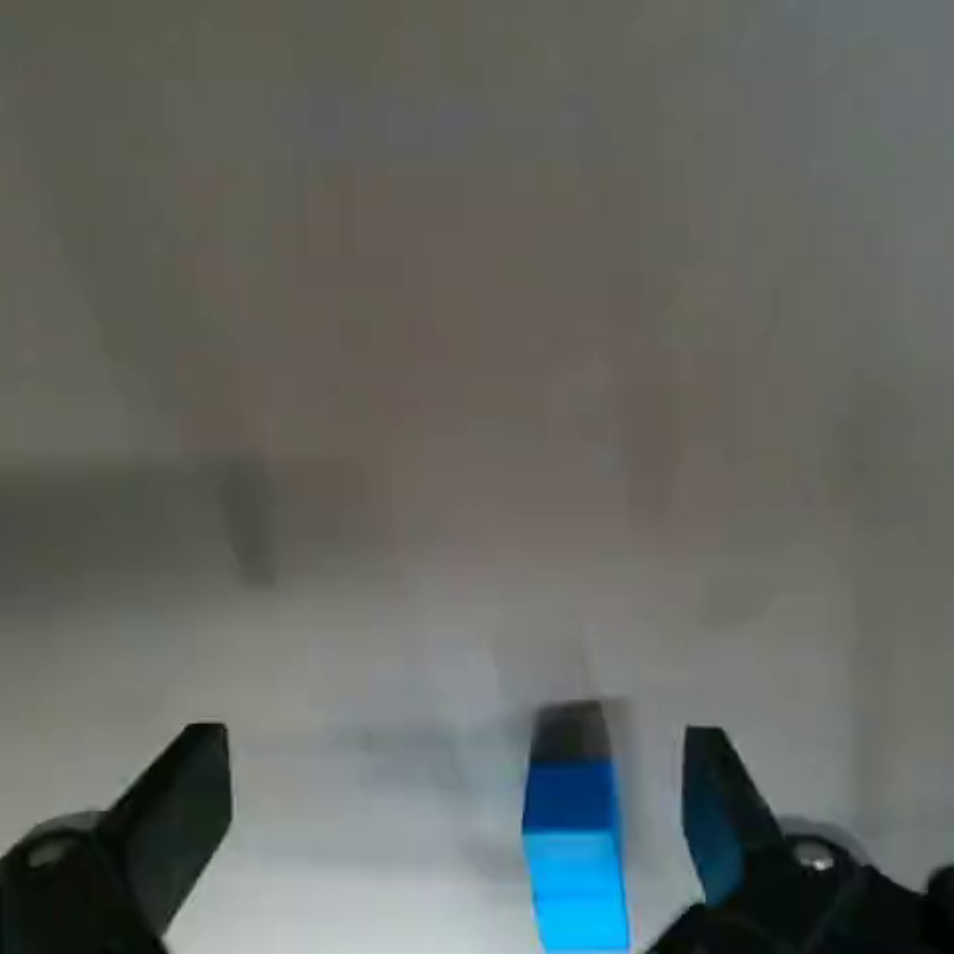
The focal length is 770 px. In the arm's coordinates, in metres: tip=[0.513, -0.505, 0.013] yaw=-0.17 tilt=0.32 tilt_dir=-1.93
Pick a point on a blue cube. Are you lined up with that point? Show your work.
Blue cube: pixel (571, 849)
Spot straight below the gripper: (468, 700)
Offset right in the picture ≈ 0.023 m
Offset up in the picture ≈ -0.021 m
Picture right, in the arm's axes = (cos(yaw), sin(yaw)) = (cos(-0.17), sin(-0.17)) = (0.986, -0.169)
Picture up, in the arm's axes = (-sin(yaw), cos(yaw)) = (0.169, 0.986)
Move = offset right × picture right + offset up × picture up = 0.023 × (0.986, -0.169) + (-0.021) × (0.169, 0.986) = (0.019, -0.025) m
New position = tip + move = (0.513, -0.505) + (0.019, -0.025) = (0.532, -0.530) m
Length of the move = √(0.019² + (-0.025)²) = 0.031 m
Lined up (within 0.02 m)? 0.031 ≥ 0.02, so no
